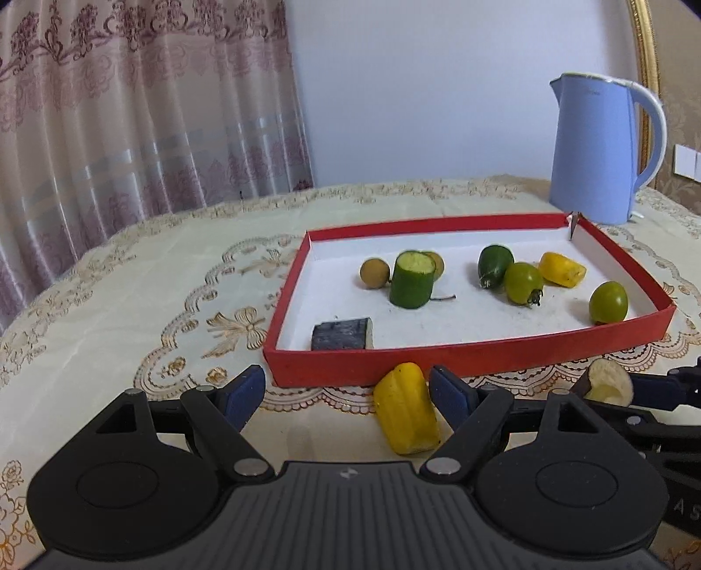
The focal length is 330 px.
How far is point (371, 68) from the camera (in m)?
1.006
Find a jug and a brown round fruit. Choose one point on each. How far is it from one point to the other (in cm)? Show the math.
Jug: at (595, 179), depth: about 36.3 cm
Brown round fruit: at (373, 270), depth: about 27.5 cm
Difference in the image plane: about 37.5 cm
Depth difference = 36.3 - 27.5 = 8.8 cm
Distance = sqrt(difference in the image plane^2 + depth difference^2) = sqrt(37.5^2 + 8.8^2) = 38.5 cm
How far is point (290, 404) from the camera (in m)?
0.193
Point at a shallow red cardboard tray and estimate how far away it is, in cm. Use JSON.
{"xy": [295, 368], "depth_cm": 19.1}
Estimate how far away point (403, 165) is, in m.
1.179
